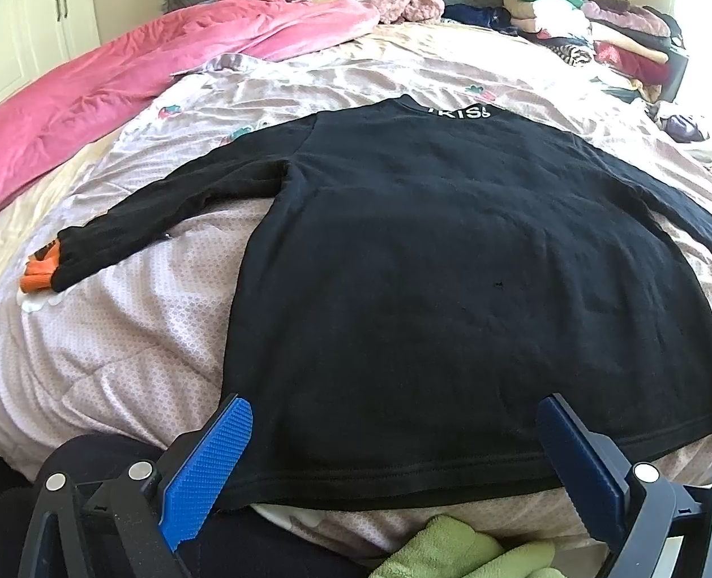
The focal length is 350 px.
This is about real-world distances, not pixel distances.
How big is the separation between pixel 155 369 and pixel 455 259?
0.749 feet

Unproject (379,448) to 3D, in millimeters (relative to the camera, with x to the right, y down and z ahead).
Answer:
(12, 91, 184)

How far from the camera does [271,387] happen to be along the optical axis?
0.20 m

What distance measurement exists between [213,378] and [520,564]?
0.24 meters

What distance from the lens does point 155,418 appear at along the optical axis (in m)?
0.19

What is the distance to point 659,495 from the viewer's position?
43 mm

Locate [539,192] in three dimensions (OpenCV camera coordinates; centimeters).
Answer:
(18.5, -10.1, 31.1)

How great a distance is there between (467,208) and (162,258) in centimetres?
26.4

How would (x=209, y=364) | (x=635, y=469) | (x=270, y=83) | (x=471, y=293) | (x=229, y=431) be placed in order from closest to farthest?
(x=635, y=469) < (x=229, y=431) < (x=209, y=364) < (x=471, y=293) < (x=270, y=83)

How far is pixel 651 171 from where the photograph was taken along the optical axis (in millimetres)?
381

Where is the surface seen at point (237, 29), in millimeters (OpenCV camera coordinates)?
(-340, -698, 708)

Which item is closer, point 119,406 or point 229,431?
point 229,431

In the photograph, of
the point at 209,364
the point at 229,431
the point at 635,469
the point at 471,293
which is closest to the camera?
the point at 635,469

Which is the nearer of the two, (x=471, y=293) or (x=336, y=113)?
(x=471, y=293)

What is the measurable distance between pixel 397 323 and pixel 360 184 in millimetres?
148

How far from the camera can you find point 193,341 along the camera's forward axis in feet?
0.68

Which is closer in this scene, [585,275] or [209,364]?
[209,364]

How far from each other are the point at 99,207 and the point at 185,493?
1.416 ft

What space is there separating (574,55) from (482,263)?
5.600ft

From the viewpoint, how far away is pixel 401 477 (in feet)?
0.58

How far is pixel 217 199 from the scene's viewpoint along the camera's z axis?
0.981ft

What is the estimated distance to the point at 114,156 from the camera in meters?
0.44

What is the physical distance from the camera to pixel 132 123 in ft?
1.68
